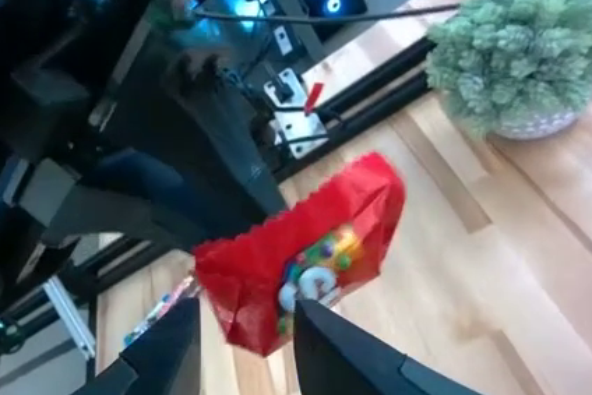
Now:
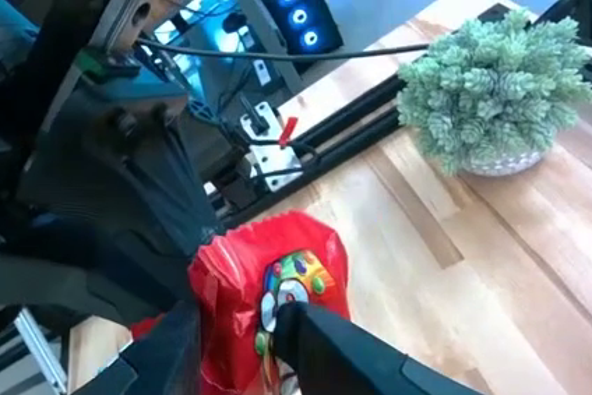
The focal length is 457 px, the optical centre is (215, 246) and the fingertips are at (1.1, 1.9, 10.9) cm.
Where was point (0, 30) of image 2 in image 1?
out of view
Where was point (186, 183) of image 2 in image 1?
[235, 129]
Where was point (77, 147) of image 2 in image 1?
[156, 85]
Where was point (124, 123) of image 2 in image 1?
[190, 68]
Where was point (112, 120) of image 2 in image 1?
[181, 65]
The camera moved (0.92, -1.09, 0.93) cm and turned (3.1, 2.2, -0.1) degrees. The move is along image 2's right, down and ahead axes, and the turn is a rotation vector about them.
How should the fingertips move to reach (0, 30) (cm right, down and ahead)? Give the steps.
Same point in image 1: out of view, so can't triangulate
Estimated depth ≈ 11.1 cm
Right of the camera = (x − centre x) × depth / focal length = (0 − 215) × 11.1 / 457 = -5.2 cm
Down from the camera = (y − centre y) × depth / focal length = (30 − 246) × 11.1 / 457 = -5.2 cm
From the fingertips = (right, down, depth) − fingertips = (-5.2, -5.2, 11.1) − (1.1, 1.9, 10.9) = (-6.3, -7.1, 0.2) cm
Between the fingers? no
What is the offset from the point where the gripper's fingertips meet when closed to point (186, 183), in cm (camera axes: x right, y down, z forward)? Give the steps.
Same point in image 1: (235, 129)
Lens distortion: small
With the camera's turn undone = (235, 129) rotated by (-3.1, -2.2, 0.1) degrees = (217, 155)
Parallax in x = 217 − 186 = 31 px
Pixels from centre = 217 − 215 = 2 px
Depth = (focal length × move right − pixels from centre × move ahead) / parallax = (457 × 0.92 − 2 × 0.93) / 31 = (420.44 − 1.86) / 31 = 418.58 / 31 = 13.5 cm
Right of the camera = (x − centre x) × depth / focal length = (186 − 215) × 13.5 / 457 = -0.9 cm
Down from the camera = (y − centre y) × depth / focal length = (183 − 246) × 13.5 / 457 = -1.9 cm
From the fingertips = (right, down, depth) − fingertips = (-0.9, -1.9, 13.5) − (1.1, 1.9, 10.9) = (-2.0, -3.8, 2.6) cm
Between the fingers? no
